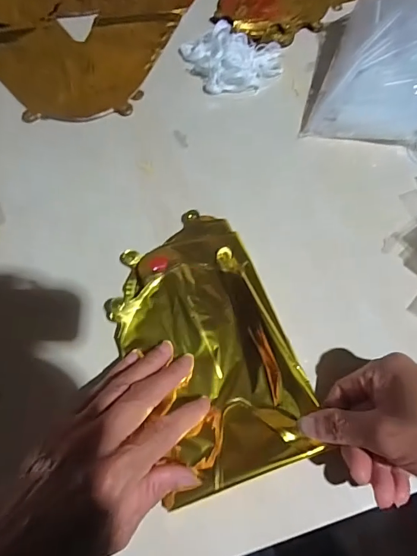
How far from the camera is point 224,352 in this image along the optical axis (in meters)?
0.329

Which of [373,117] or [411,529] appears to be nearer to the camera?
[373,117]

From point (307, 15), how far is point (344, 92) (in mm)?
178

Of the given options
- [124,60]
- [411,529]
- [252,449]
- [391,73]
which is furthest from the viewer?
[411,529]

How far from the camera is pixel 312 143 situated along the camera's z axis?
0.433 metres

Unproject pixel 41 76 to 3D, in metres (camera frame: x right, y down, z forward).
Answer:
(-0.198, -0.240, 0.462)

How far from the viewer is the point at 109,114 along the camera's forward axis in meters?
0.439

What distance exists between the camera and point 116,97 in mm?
451

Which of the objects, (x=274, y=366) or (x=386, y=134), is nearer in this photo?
(x=274, y=366)

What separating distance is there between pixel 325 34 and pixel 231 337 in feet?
1.408

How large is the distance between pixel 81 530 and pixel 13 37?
54.8 centimetres

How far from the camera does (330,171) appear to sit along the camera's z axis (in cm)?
42.0

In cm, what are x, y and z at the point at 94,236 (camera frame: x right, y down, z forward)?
(-11.1, -4.0, 38.1)

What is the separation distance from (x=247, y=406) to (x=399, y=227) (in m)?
0.234

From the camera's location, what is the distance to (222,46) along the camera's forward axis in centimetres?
46.7

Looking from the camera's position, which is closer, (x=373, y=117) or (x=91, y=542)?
(x=91, y=542)

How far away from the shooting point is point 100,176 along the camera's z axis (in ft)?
1.334

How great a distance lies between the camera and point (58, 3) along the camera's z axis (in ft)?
1.705

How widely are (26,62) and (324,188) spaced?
15.19 inches

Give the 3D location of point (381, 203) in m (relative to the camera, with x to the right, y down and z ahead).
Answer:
(0.179, -0.077, 0.404)

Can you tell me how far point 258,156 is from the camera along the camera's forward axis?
0.427 m

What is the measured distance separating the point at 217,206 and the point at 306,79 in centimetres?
21.1

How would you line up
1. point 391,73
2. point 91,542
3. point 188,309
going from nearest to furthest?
point 91,542 < point 188,309 < point 391,73
